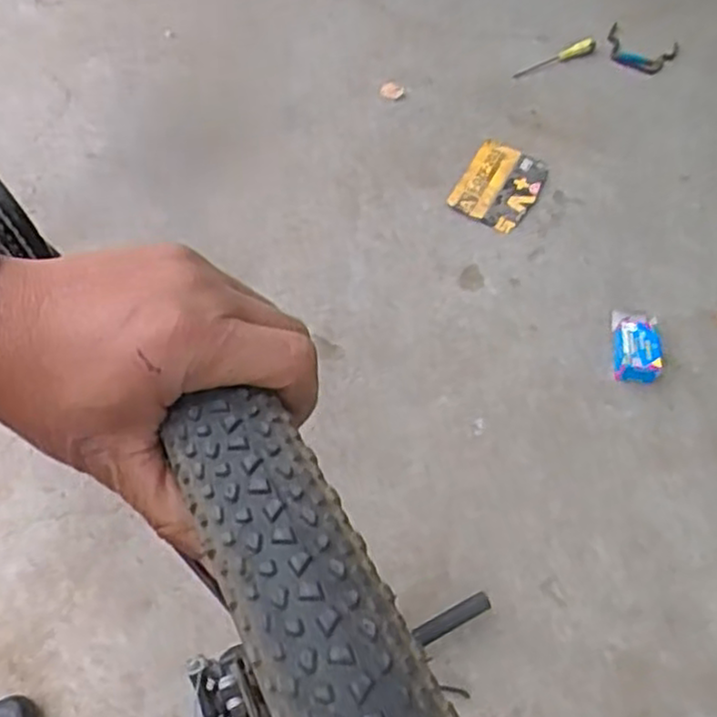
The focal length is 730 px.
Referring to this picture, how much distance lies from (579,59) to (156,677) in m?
1.72

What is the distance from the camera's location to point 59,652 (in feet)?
3.63

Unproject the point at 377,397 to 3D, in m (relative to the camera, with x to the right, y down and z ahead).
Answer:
(0.035, 0.072, 1.351)

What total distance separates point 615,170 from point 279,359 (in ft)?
5.36

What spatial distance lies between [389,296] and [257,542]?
1.28m

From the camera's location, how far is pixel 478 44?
73.48 inches

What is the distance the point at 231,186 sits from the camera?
4.993 feet

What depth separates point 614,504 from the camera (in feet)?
4.08

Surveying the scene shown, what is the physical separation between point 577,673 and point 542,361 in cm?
56.3

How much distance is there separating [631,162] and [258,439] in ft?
5.54

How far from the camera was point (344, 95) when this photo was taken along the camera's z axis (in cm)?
171.9

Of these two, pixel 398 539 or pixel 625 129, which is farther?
pixel 625 129

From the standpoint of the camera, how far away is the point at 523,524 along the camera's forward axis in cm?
122.7

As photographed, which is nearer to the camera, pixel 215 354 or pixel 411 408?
pixel 215 354

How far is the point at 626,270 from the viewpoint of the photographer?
1.53 metres

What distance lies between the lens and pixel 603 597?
3.880ft

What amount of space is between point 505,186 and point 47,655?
1.27 metres

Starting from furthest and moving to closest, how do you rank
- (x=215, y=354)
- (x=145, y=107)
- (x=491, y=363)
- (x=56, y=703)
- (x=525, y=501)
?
(x=145, y=107) → (x=491, y=363) → (x=525, y=501) → (x=56, y=703) → (x=215, y=354)

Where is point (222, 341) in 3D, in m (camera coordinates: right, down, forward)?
(-0.046, -0.006, 0.246)

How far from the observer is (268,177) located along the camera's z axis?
60.22 inches

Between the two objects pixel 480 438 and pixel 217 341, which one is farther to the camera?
pixel 480 438

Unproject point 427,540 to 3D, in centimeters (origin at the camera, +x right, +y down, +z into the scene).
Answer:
(11.5, 30.3, 121.3)

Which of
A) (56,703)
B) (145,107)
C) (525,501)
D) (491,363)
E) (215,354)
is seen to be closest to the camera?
(215,354)
